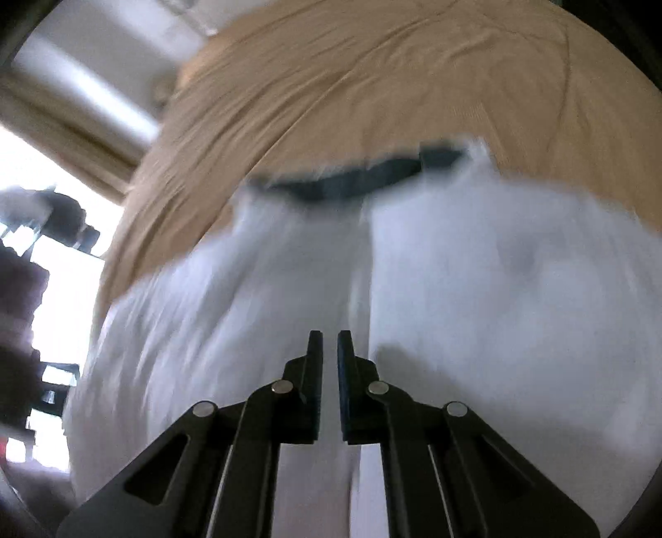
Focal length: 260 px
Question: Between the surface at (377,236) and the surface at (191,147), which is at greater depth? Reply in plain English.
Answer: The surface at (191,147) sits farther back.

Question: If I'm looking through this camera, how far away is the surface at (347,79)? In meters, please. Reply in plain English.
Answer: Depth: 0.263 meters.

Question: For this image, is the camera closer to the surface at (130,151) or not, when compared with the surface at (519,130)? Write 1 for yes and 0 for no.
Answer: 0

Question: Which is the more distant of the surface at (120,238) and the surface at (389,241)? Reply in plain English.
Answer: My answer is the surface at (120,238).

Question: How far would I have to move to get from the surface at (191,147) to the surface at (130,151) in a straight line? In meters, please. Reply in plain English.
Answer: 1.344 meters or so.

